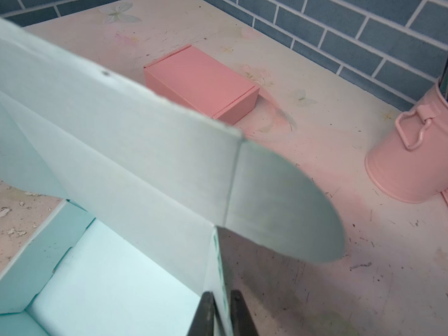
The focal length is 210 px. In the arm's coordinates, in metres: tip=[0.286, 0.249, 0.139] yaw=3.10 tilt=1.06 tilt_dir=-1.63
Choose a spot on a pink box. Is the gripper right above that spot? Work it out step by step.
Pink box: pixel (188, 77)
Going straight down, the gripper lands at: (217, 302)
Gap right in the image ≈ -0.041 m
Gap up in the image ≈ 0.296 m
Image right, in the arm's axes = (cos(yaw), sin(yaw)) = (cos(3.10), sin(3.10)) = (-0.999, 0.042)
Image up, in the arm's axes = (-sin(yaw), cos(yaw)) = (-0.042, -0.999)
Move = gap right × image right + gap up × image up = -0.041 × (-0.999, 0.042) + 0.296 × (-0.042, -0.999) = (0.029, -0.297) m
Goal = tip + move = (0.286, 0.249) + (0.029, -0.297) = (0.315, -0.048) m
Length of the move = √(0.029² + (-0.297)²) = 0.298 m
Lined up (within 0.02 m)? 0.298 ≥ 0.02, so no
